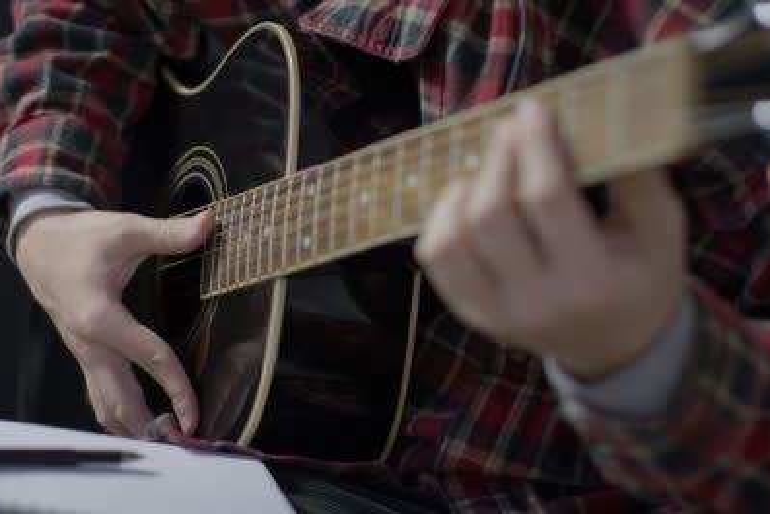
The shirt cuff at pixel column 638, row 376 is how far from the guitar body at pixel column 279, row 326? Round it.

40 cm

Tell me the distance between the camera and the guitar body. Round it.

112 cm

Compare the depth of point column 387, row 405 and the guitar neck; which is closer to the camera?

the guitar neck

